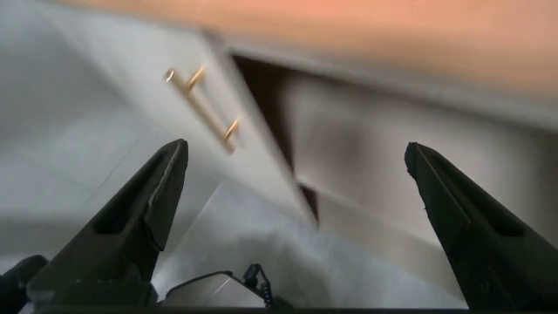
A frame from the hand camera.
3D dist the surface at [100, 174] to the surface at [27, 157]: 146 millimetres
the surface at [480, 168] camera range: 436 millimetres
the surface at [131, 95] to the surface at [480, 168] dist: 642 millimetres
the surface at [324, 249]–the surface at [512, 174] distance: 529 millimetres
